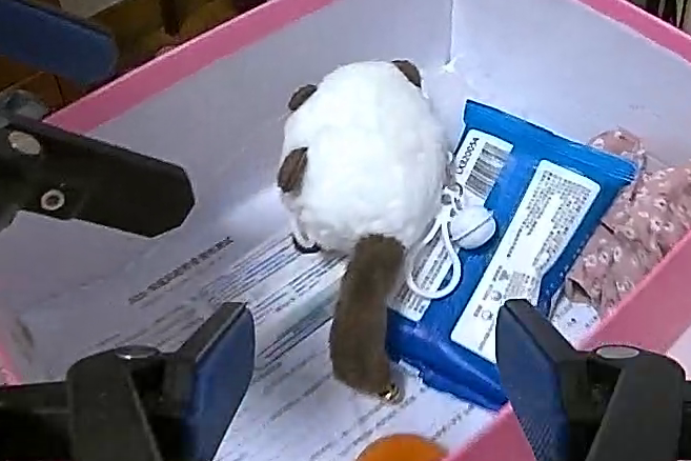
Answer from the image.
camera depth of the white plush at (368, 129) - 31.5 cm
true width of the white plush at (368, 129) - 5.7 cm
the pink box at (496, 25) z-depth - 40.8 cm
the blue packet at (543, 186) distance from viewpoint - 34.0 cm
